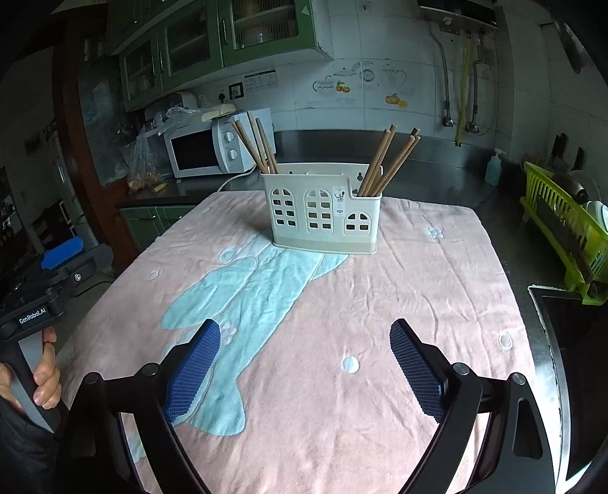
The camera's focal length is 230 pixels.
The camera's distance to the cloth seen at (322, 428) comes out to 19cm.
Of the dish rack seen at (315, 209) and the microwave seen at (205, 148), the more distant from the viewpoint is the microwave.
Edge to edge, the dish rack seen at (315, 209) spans 19cm.
